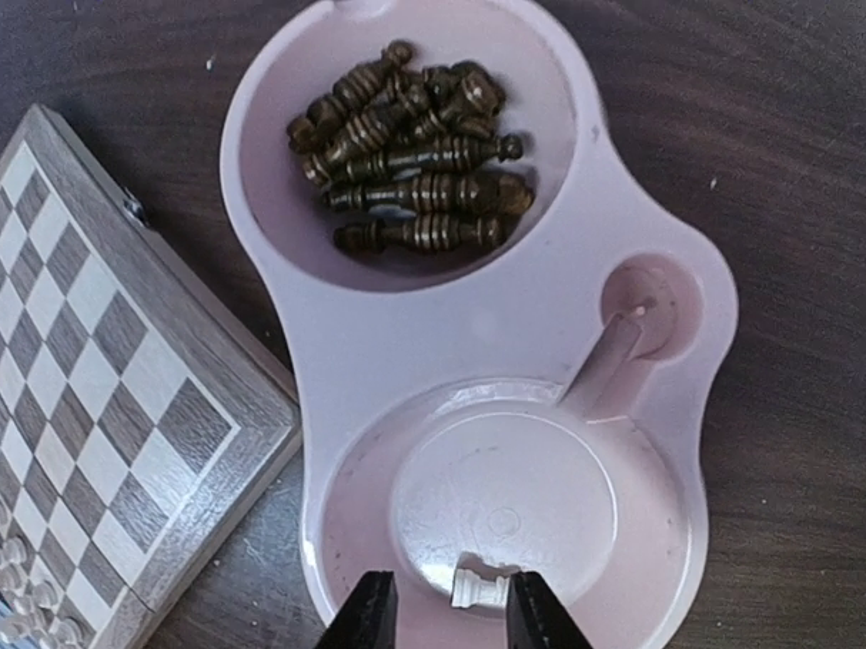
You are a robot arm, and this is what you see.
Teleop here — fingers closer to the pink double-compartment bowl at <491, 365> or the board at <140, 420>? the pink double-compartment bowl
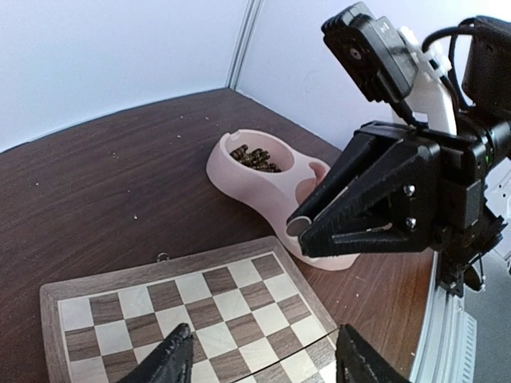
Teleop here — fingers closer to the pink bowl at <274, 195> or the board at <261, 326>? the board
